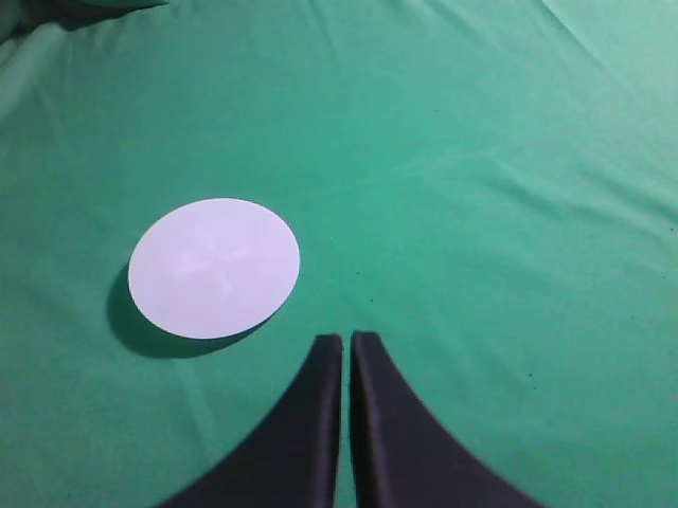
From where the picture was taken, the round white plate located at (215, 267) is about 37.0 cm away.
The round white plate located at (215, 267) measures 11.9 cm across.
